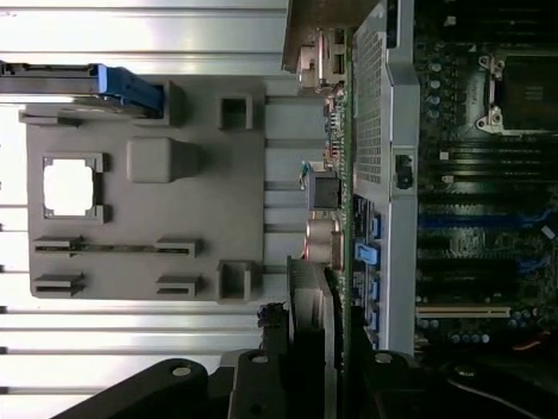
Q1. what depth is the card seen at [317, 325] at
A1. About 12.9 centimetres

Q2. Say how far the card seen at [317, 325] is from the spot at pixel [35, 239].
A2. About 37.3 centimetres

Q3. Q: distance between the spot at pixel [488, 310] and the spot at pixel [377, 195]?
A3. About 19.9 centimetres

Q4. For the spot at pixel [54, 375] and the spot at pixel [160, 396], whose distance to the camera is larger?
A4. The spot at pixel [54, 375]

